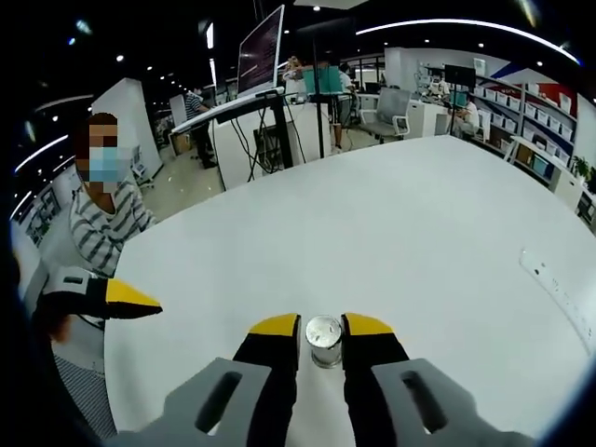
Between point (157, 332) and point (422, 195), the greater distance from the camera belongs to point (422, 195).
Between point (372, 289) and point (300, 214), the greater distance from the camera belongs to point (300, 214).
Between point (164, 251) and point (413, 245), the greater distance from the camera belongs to point (164, 251).
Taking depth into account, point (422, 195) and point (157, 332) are 429 millimetres apart.
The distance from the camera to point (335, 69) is 1162 millimetres.
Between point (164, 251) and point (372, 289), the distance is 302 millimetres.
